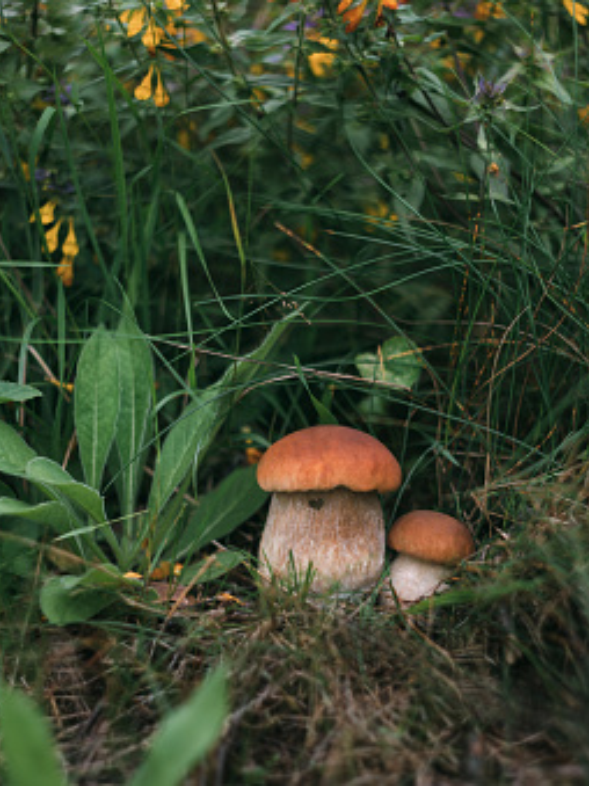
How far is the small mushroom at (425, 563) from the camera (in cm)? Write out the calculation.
Edges: (414, 510), (414, 603)
Real size ≈ 5.3 cm
Size in pixels = 603 - 510 = 93 px
Focal length ≈ 1200 px
Distance from the camera = focal length * real size / size in pixels = 1200 * 5.3 / 93 = 68.4 cm
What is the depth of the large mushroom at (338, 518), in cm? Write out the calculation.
Edges: (324, 425), (324, 592)
Real size ≈ 9.6 cm
Size in pixels = 592 - 425 = 167 px
Distance from the camera = focal length * real size / size in pixels = 1200 * 9.6 / 167 = 69.0 cm
